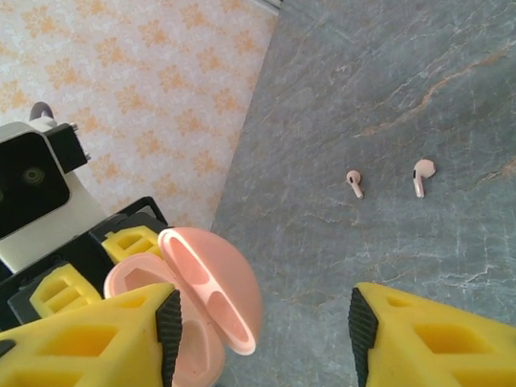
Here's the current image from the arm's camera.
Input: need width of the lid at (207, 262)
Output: 23 millimeters
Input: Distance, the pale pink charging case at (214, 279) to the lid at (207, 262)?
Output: 7 millimeters
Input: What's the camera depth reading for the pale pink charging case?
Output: 136 millimeters
